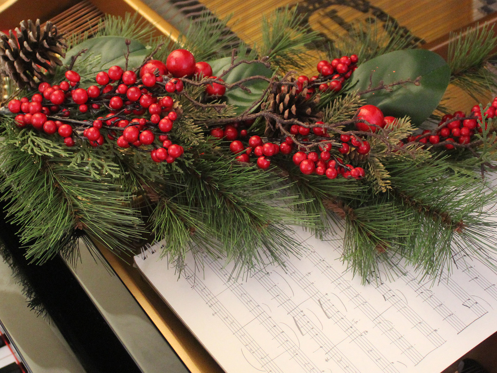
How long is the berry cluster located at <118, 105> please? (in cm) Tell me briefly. I'd put the berry cluster located at <118, 105> at 16.8 centimetres.
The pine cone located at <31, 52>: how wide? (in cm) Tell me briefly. 5.7 centimetres wide.
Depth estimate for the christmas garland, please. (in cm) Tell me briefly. Roughly 47.2 centimetres from the viewpoint.
